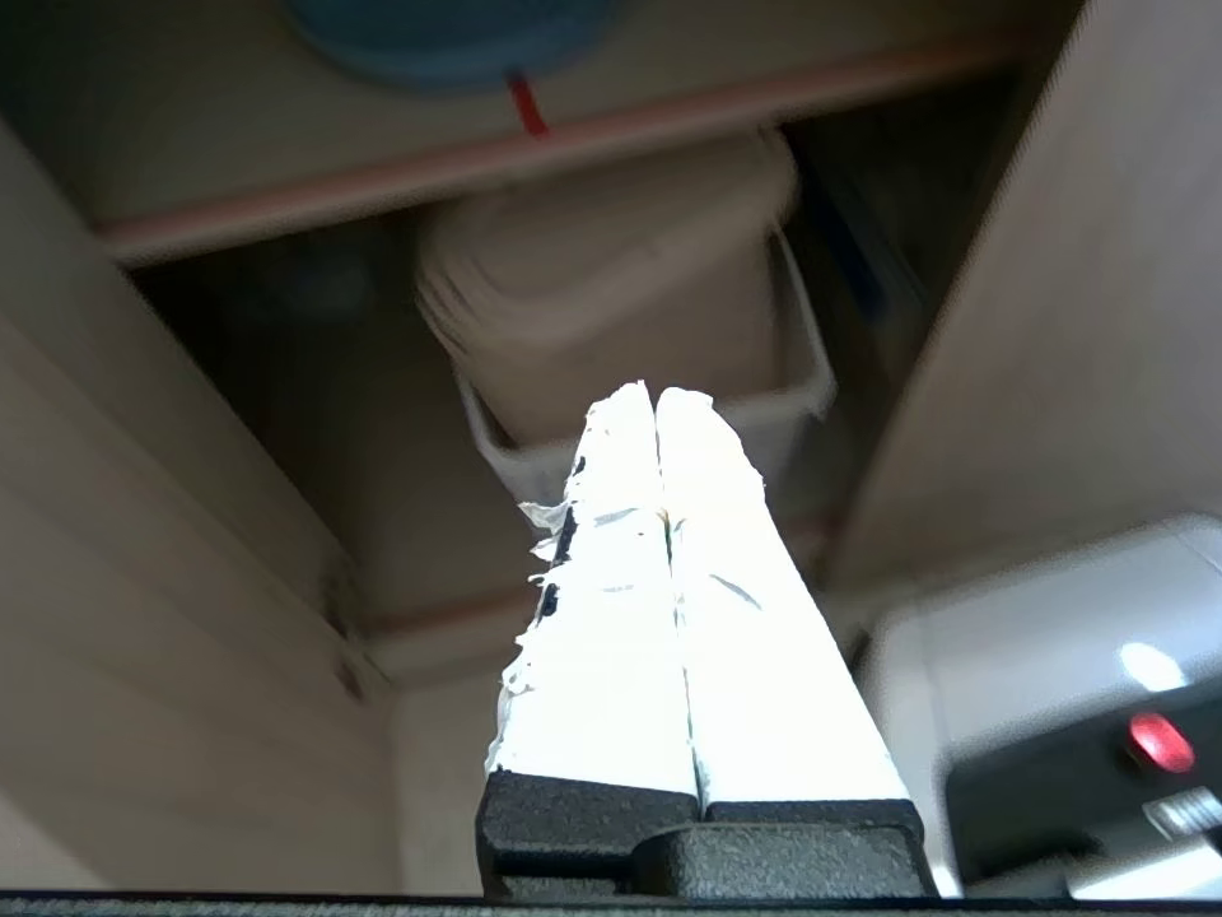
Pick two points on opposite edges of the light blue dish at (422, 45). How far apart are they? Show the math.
Actual size ≈ 14.2 cm
Edges: (315, 45), (587, 45)
Apparent size = 587 - 315 = 272 px
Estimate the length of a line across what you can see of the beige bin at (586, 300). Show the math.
Actual size ≈ 21.6 cm
Edges: (438, 337), (768, 257)
Apparent size = √((768 - 438)² + (337 - 257)²) = 340 px
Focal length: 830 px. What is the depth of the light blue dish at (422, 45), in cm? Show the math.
Distance = focal length × actual size / apparent size = 830 × 14.2 / 272 = 43.3 cm
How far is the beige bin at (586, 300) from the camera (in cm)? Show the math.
Distance = focal length × actual size / apparent size = 830 × 21.6 / 340 = 52.7 cm
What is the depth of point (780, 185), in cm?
49.7
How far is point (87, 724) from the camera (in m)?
0.30
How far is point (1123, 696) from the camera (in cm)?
49.0
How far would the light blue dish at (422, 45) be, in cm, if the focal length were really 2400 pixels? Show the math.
Distance = focal length × actual size / apparent size = 2400 × 14.2 / 272 = 125.3 cm
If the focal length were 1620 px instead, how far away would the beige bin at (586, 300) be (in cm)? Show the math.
Distance = focal length × actual size / apparent size = 1620 × 21.6 / 340 = 102.9 cm
